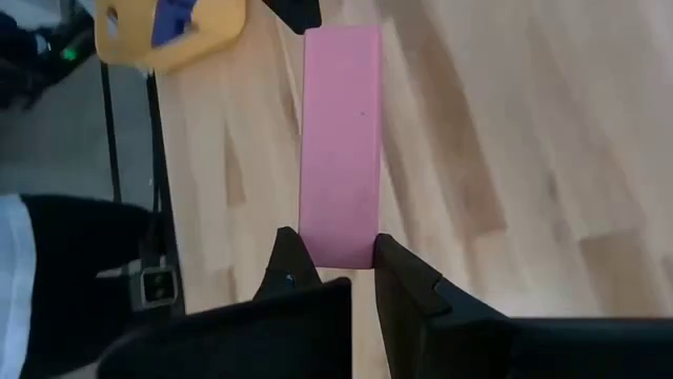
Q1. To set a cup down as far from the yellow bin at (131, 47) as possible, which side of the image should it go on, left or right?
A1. Right

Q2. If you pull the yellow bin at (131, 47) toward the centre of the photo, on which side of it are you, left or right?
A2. Right

